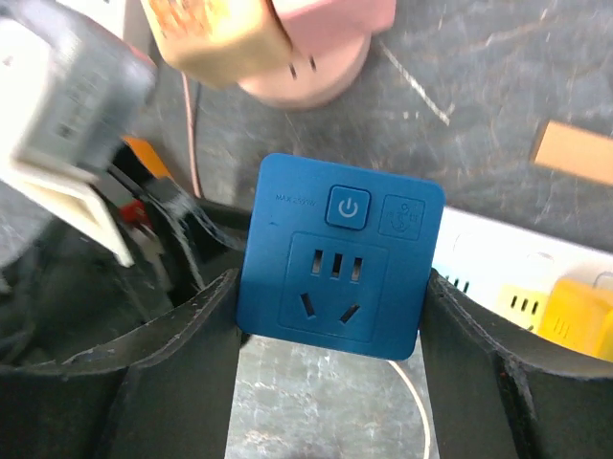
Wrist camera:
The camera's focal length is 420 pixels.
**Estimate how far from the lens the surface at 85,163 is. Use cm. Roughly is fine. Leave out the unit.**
13

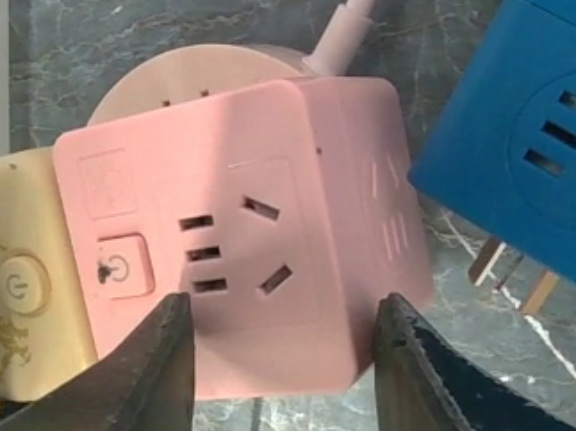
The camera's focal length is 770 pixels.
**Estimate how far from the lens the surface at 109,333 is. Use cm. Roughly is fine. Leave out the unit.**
16

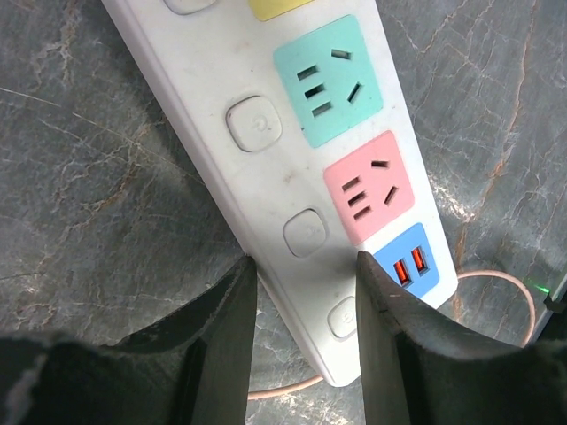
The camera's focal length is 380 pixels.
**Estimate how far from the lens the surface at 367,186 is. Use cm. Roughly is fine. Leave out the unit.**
14

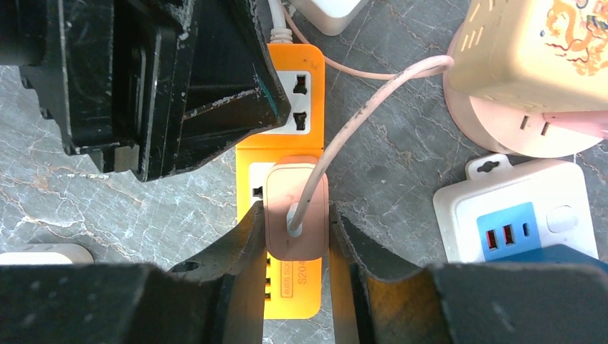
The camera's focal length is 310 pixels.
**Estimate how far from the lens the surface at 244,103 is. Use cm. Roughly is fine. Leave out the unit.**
13

